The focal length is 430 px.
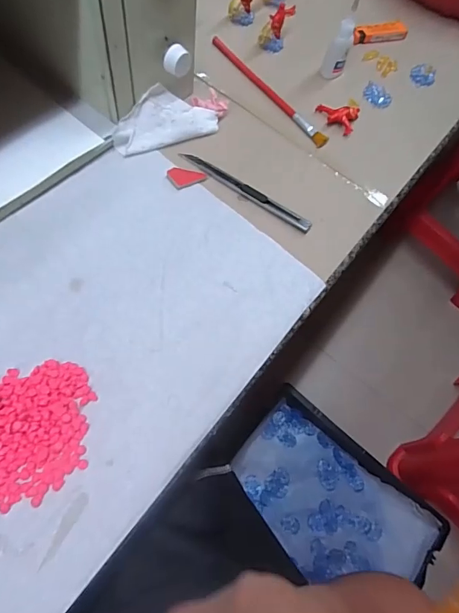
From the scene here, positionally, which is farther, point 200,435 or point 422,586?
point 422,586

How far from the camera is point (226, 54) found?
19.16 inches

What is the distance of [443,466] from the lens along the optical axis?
906 mm

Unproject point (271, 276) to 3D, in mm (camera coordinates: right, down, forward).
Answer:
(37, -27, 374)

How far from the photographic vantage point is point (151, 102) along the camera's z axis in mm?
407

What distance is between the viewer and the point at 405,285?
1193 millimetres

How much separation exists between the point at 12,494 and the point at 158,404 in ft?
0.35

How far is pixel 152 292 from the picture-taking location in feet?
1.16

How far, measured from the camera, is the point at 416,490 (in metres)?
0.95

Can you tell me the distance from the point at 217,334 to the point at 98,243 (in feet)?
0.42

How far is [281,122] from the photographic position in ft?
1.48

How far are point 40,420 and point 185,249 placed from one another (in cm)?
17.3

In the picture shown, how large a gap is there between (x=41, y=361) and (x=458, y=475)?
870mm

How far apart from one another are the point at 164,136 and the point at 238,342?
0.730 ft

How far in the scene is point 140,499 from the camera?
11.61 inches

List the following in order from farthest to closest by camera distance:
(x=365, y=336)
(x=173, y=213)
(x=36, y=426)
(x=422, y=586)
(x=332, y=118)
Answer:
1. (x=365, y=336)
2. (x=422, y=586)
3. (x=332, y=118)
4. (x=173, y=213)
5. (x=36, y=426)

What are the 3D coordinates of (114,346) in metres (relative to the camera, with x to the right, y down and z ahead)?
(-0.089, 0.030, 0.334)

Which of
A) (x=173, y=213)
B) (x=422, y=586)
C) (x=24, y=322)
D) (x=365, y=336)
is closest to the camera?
(x=24, y=322)

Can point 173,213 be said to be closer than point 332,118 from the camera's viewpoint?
Yes

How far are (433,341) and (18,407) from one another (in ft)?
3.85

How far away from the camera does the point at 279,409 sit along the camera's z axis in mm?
1012

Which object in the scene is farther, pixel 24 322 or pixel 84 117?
pixel 84 117

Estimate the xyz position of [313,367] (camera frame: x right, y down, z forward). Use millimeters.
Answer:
(217, 155, 1107)
